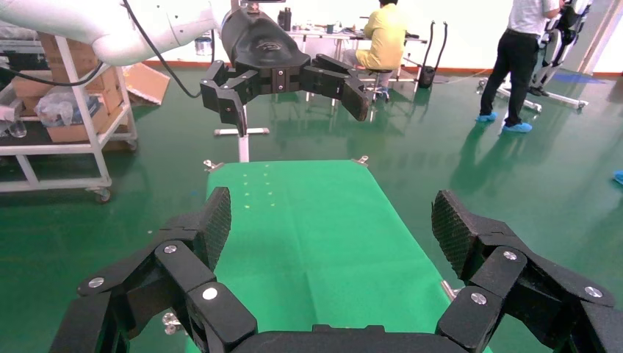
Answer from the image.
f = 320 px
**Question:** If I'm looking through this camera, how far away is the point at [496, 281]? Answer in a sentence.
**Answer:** From the viewpoint of this photo, the point at [496, 281] is 0.3 ft away.

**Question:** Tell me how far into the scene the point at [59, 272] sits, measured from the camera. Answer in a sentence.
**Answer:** The image puts the point at [59, 272] at a depth of 4.2 ft.

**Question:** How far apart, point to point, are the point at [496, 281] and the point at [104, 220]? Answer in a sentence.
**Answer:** From the point at [496, 281] to the point at [104, 220] it is 6.0 ft.

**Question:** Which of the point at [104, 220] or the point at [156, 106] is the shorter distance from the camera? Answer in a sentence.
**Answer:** Between the point at [104, 220] and the point at [156, 106], the one that comes first in depth is the point at [104, 220].

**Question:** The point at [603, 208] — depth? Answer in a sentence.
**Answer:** The camera sees the point at [603, 208] at a depth of 6.3 ft.

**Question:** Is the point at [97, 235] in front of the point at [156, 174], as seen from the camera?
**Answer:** yes

